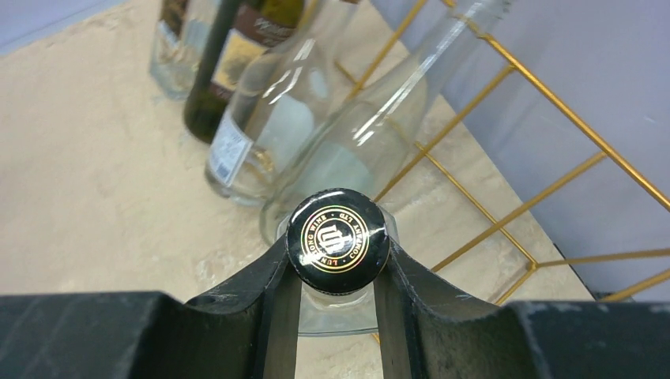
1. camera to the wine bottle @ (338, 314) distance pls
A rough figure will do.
38cm
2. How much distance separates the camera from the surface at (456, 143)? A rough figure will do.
45cm
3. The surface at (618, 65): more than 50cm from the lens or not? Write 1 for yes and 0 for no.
0
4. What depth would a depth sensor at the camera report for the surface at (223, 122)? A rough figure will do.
33cm
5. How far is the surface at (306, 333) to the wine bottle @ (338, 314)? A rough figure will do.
4cm
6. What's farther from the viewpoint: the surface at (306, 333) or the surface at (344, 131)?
the surface at (306, 333)
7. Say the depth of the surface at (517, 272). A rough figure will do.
40cm
